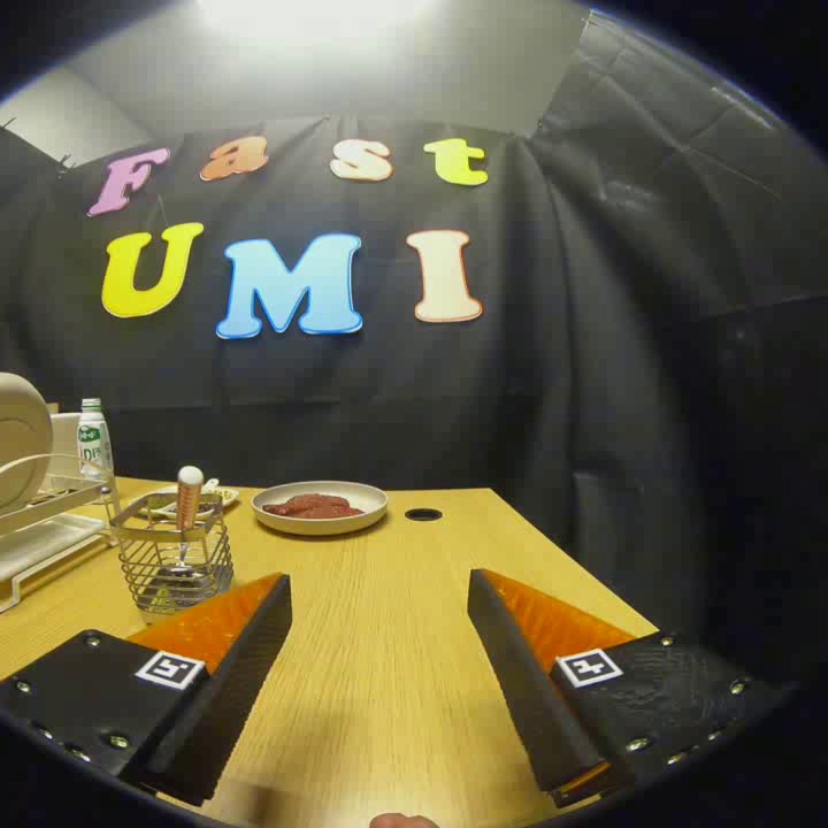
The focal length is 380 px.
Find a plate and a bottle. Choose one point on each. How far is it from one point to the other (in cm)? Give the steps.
Plate: pixel (363, 496), depth ≈ 59.2 cm
Bottle: pixel (93, 438), depth ≈ 48.0 cm
Difference across the image ≈ 45.7 cm
Depth difference = 59.2 − 48.0 = 11.2 cm
Total distance = √(difference across the image² + depth difference²) = √(45.7² + 11.2²) = 47.1 cm
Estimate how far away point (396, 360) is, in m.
0.841
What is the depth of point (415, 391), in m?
0.845
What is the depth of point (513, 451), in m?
0.858
